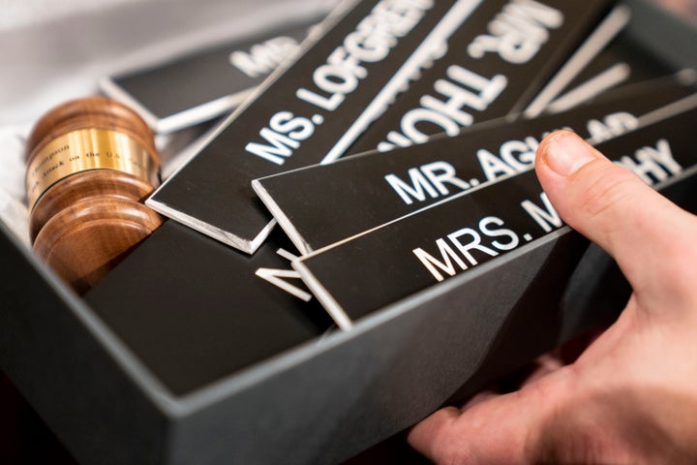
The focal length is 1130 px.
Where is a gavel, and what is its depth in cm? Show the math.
Position in the image: (90, 188)
Endpoints: (80, 293), (98, 97)
Size in the image = sqrt((98 - 80)**2 + (293 - 97)**2) = 197 px
Actual size ~ 8.0 cm
Distance = focal length * actual size / size in the image = 1130 * 8.0 / 197 = 45.9 cm
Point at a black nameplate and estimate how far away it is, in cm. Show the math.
Position in the image: (204, 79)
Endpoints: (129, 105), (318, 19)
Size in the image = sqrt((318 - 129)**2 + (105 - 19)**2) = 208 px
Actual size ~ 10.6 cm
Distance = focal length * actual size / size in the image = 1130 * 10.6 / 208 = 57.6 cm
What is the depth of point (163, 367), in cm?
41.5
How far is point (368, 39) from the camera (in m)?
0.574
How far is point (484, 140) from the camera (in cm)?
51.8
